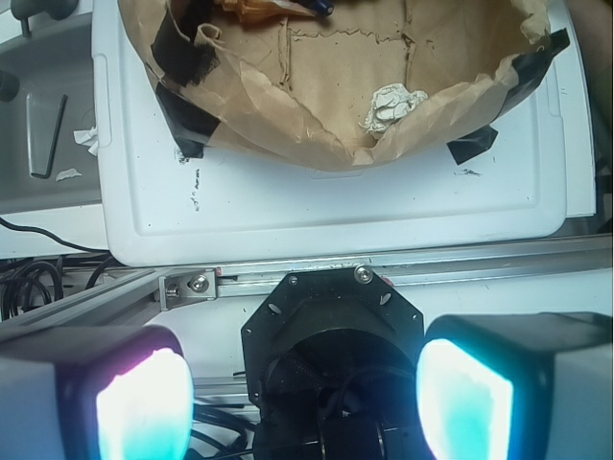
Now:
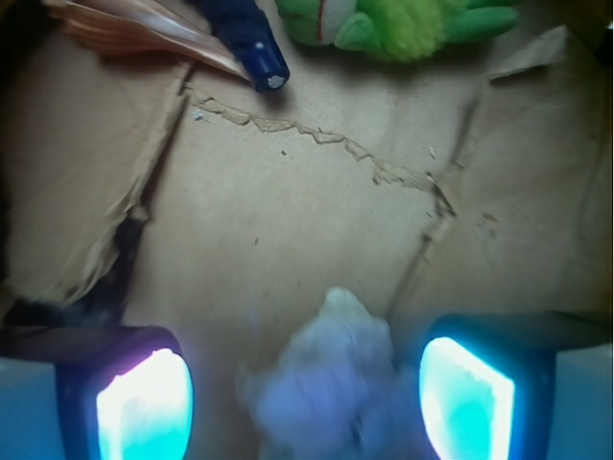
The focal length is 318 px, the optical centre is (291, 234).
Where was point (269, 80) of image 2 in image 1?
[328, 10]
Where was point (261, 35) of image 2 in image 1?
out of view
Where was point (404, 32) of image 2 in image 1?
out of view
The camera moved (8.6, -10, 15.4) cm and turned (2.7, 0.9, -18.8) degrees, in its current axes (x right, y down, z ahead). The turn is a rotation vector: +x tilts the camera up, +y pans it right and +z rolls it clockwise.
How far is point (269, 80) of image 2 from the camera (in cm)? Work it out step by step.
Match in image 1: (328, 10)
Lens distortion: too large to triangulate
Estimated depth ≈ 9.7 cm
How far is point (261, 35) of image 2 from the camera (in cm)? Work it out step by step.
Match in image 1: out of view, so can't triangulate
Estimated depth ≈ 9.4 cm
